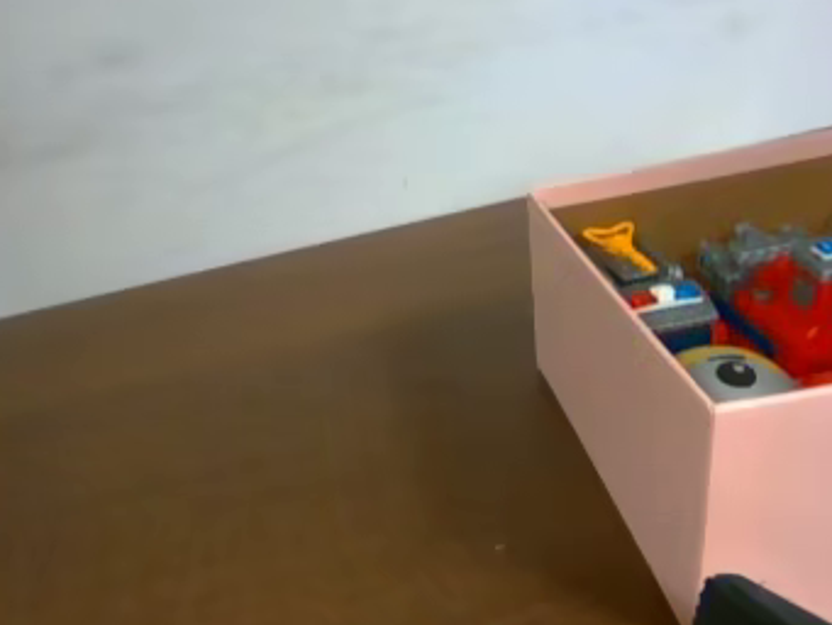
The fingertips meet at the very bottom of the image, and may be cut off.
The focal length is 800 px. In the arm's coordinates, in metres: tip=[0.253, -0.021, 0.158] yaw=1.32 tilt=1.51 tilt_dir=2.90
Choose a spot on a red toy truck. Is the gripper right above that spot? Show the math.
Red toy truck: pixel (816, 303)
Spot straight below the gripper: below the picture
Gap right in the picture ~ 0.188 m
Gap up in the picture ~ 0.225 m
Picture right, in the arm's axes = (cos(yaw), sin(yaw)) = (cos(1.32), sin(1.32)) = (0.248, 0.969)
Picture up, in the arm's axes = (-sin(yaw), cos(yaw)) = (-0.969, 0.248)
Move = gap right * picture right + gap up * picture up = 0.188 * (0.248, 0.969) + 0.225 * (-0.969, 0.248) = (-0.171, 0.238) m
Goal = tip + move = (0.253, -0.021) + (-0.171, 0.238) = (0.082, 0.217) m
Length of the move = sqrt((-0.171)**2 + 0.238**2) = 0.293 m
Lined up (within 0.02 m)? 0.293 >= 0.02, so no
